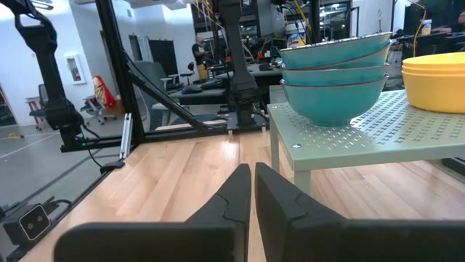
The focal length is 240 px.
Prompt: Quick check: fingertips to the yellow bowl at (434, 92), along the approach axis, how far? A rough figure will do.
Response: 7in

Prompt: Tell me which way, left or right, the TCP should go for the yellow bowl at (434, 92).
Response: right

